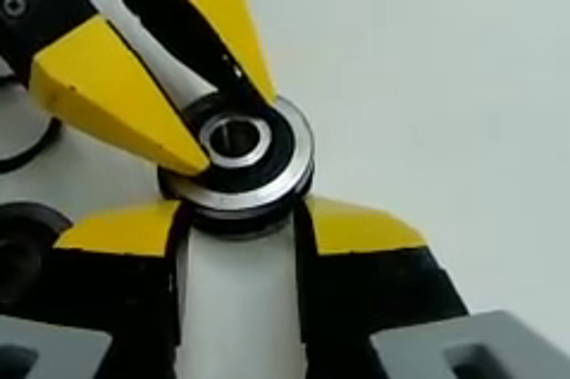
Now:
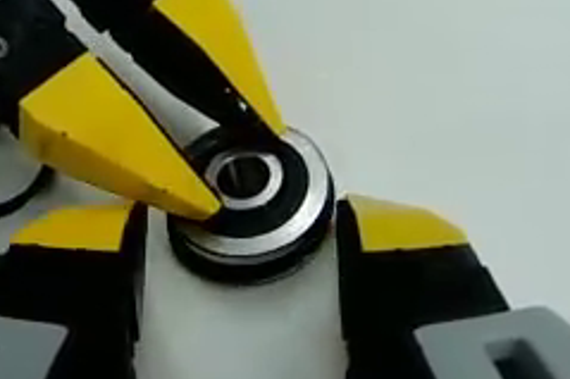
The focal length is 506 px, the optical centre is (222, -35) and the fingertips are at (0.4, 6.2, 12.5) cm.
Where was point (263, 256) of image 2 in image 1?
[245, 212]
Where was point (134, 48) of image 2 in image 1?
[142, 13]
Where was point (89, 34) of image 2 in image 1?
out of view
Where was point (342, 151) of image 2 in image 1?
[322, 134]
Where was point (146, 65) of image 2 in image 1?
[152, 29]
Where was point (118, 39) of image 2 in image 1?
[127, 3]
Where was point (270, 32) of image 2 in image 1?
[270, 7]
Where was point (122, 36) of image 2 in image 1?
[132, 1]
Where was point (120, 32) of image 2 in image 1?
out of view
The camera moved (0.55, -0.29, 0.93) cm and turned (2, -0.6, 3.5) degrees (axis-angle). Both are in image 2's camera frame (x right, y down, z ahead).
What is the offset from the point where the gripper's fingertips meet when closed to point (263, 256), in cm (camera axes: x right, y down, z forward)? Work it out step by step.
In image 1: (245, 212)
Lens distortion: too large to triangulate
Depth by eye ≈ 10.3 cm
Right of the camera ≈ 0.9 cm
Down from the camera ≈ 6.8 cm
From the fingertips = (right, down, depth) - fingertips = (0.9, 6.8, 10.3) - (0.4, 6.2, 12.5) = (0.5, 0.6, -2.2) cm
Would closing now pinch that exact spot? yes
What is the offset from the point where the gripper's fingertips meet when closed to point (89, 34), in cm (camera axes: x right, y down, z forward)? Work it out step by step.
In image 1: out of view, so can't triangulate
Depth by eye ≈ 21.2 cm
Right of the camera ≈ -5.8 cm
Down from the camera ≈ 3.0 cm
From the fingertips = (right, down, depth) - fingertips = (-5.8, 3.0, 21.2) - (0.4, 6.2, 12.5) = (-6.2, -3.2, 8.7) cm
Would closing now pinch that exact spot? no
